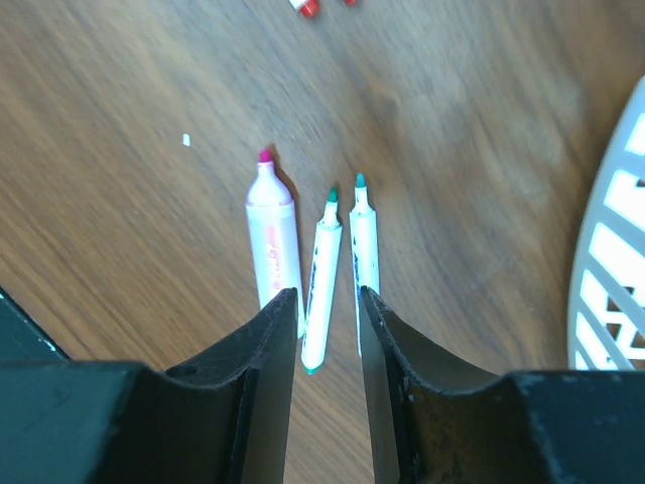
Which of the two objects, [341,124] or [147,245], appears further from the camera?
[147,245]

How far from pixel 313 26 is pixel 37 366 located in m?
0.170

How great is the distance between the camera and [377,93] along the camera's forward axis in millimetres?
175

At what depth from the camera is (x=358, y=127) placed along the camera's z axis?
0.182 m

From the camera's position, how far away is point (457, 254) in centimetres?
20.3

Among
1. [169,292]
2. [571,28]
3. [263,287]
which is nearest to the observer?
[571,28]

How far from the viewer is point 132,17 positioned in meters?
0.172

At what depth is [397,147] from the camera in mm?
184

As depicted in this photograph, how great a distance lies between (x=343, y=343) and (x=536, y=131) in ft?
0.488

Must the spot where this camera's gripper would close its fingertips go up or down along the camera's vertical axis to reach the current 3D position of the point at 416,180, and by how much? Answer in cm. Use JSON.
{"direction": "up", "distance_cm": 5.0}

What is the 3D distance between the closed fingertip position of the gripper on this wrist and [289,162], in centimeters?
7.5

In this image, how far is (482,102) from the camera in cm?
17.3

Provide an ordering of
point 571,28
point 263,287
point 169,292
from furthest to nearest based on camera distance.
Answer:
point 169,292
point 263,287
point 571,28

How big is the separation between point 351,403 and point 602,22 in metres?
0.233

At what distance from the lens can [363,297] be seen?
131 mm

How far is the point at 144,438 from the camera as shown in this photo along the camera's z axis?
0.035 metres

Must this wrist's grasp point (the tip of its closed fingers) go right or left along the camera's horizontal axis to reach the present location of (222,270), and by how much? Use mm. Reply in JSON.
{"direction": "left", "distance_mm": 59}

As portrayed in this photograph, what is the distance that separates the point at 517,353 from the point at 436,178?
0.375 feet

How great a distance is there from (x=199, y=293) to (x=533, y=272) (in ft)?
0.601

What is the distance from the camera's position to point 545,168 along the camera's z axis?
0.181 metres

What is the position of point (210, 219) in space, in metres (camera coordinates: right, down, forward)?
(-0.063, -0.015, 0.209)

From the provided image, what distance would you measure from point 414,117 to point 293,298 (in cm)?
10.2

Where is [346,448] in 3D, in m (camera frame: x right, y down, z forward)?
(0.011, 0.137, 0.270)

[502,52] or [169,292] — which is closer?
[502,52]

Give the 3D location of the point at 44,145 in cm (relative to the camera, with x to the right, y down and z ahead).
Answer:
(-14.6, -5.3, 20.1)

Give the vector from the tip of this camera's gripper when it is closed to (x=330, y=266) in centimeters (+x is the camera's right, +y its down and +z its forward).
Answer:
(0.1, -0.8, 5.5)

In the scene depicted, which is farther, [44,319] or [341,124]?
[44,319]
